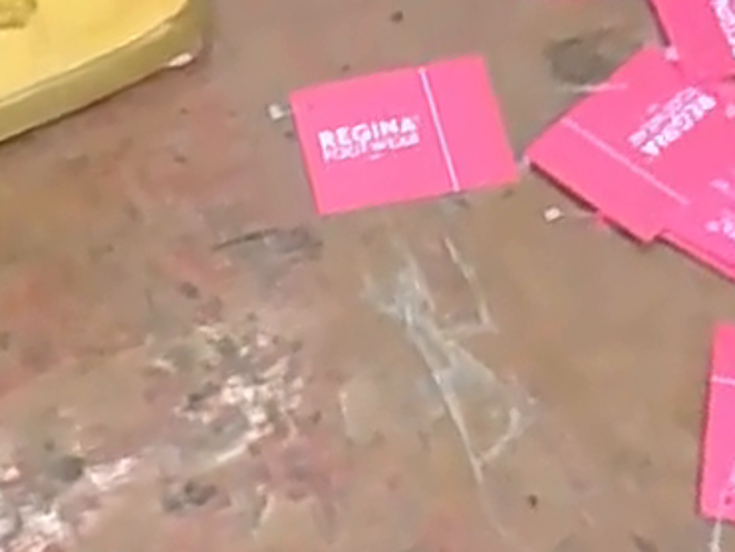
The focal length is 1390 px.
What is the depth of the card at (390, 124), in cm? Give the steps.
Edges: (301, 156), (503, 118)
Physical size ≈ 7.3 cm
Size in the image = sqrt((503 - 301)^2 + (156 - 118)^2) = 206 px
Distance from the camera = focal length * physical size / size in the image = 1390 * 7.3 / 206 = 49.3 cm
